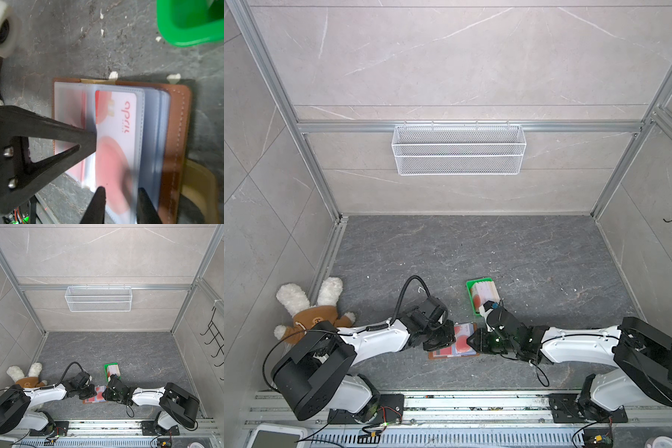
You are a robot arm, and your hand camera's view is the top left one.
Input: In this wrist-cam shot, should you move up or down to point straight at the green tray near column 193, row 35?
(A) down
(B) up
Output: (B) up
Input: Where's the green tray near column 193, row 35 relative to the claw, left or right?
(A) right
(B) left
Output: (A) right
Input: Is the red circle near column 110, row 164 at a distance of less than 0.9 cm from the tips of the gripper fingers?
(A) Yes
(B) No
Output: (B) No
